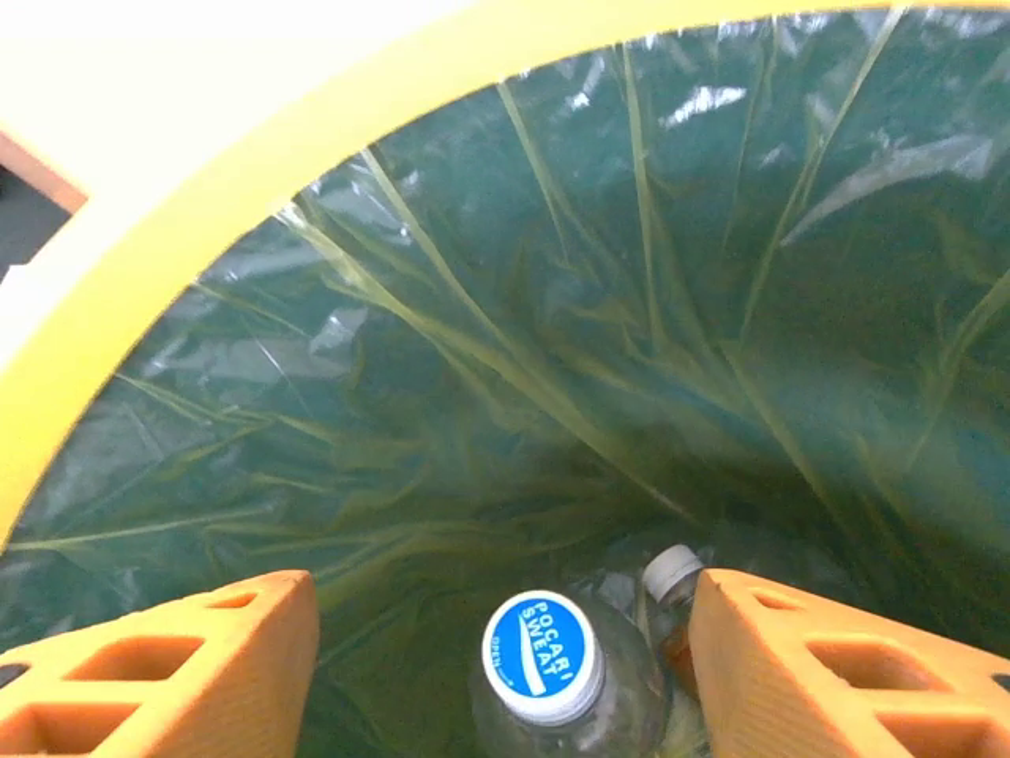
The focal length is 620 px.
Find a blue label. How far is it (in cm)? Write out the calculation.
Position in the image: (538, 640)
Endpoints: (504, 681), (572, 613)
Span in the image = √((572 - 504)² + (681 - 613)²) = 96 px
Physical span ≈ 2.3 cm
Distance = focal length × physical span / span in the image = 620 × 2.3 / 96 = 14.9 cm
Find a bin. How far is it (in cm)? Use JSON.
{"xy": [639, 267], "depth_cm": 16.1}
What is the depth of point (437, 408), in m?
0.183
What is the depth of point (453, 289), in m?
0.156
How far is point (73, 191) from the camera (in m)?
0.578
